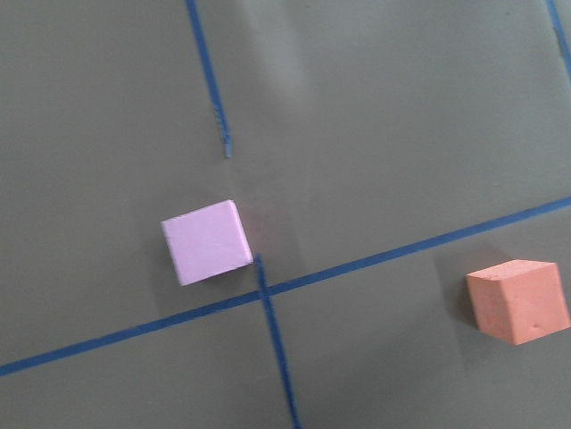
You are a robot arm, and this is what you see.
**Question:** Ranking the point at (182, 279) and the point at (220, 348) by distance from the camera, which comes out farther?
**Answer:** the point at (220, 348)

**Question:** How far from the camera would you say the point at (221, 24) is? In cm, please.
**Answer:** roughly 43.5 cm

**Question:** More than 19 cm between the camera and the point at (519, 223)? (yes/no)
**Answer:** yes

